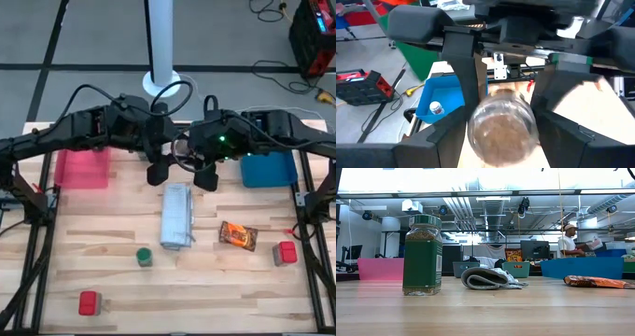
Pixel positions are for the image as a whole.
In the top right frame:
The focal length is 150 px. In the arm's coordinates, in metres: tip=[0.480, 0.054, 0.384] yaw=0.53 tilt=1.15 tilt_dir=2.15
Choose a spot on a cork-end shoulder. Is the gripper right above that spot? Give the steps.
Cork-end shoulder: at (475, 133)
Where the gripper would land: (500, 111)
Gap right in the picture: about -0.015 m
Gap up in the picture: about -0.023 m
Picture right, in the arm's axes = (cos(yaw), sin(yaw)) = (cos(0.53), sin(0.53)) = (0.863, 0.506)
Picture up, in the arm's axes = (-sin(yaw), cos(yaw)) = (-0.506, 0.863)
Move = gap right * picture right + gap up * picture up = -0.015 * (0.863, 0.506) + (-0.023) * (-0.506, 0.863) = (-0.001, -0.027) m
Goal = tip + move = (0.480, 0.054) + (-0.001, -0.027) = (0.479, 0.027) m
Length of the move = sqrt((-0.001)^2 + (-0.027)^2) = 0.027 m
Lined up (within 0.02 m)? 0.027 >= 0.02, so no
